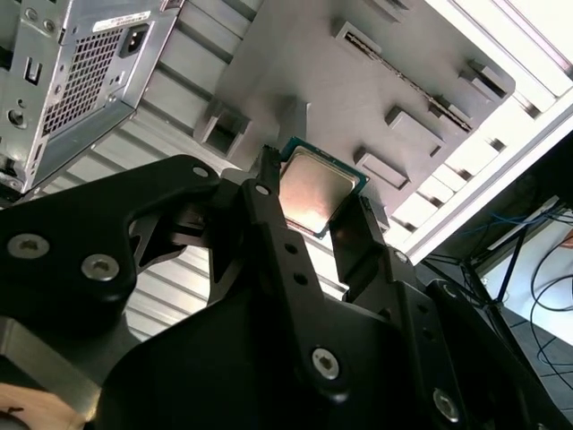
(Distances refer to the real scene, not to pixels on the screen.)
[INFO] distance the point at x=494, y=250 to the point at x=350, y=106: 48.8 inches.
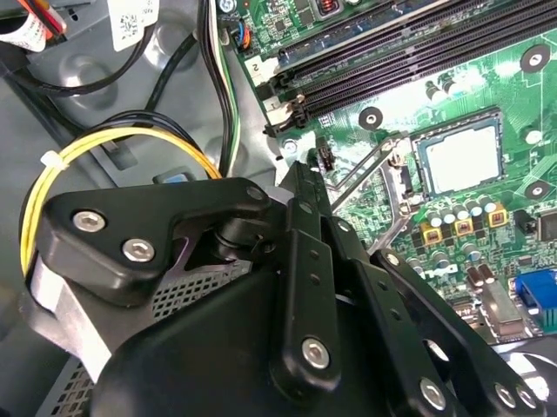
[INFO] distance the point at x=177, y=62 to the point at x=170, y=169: 2.6 inches.
